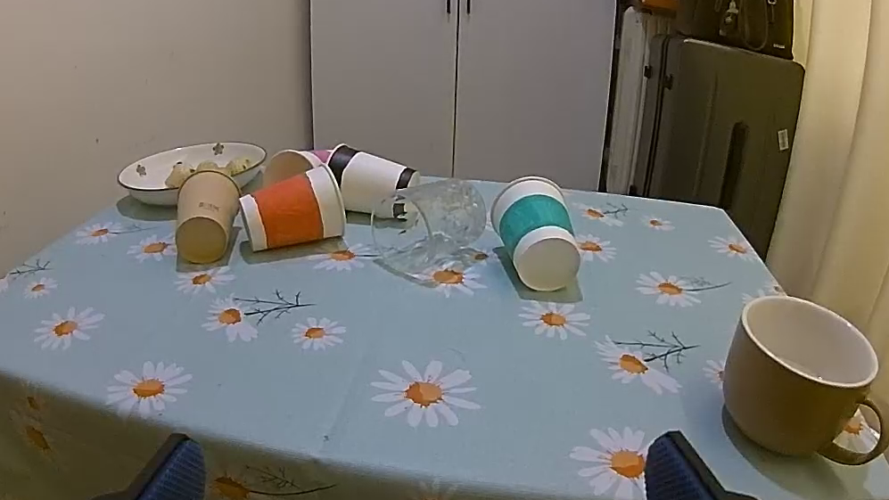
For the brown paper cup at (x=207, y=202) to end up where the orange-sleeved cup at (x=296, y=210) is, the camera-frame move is 8.8 cm right, 1.0 cm down and 0.8 cm forward.
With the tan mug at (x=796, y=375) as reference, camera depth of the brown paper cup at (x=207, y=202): farther.
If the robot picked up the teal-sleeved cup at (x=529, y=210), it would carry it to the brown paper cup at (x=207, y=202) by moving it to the left in the frame.
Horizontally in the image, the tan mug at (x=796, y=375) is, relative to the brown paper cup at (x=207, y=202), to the right.
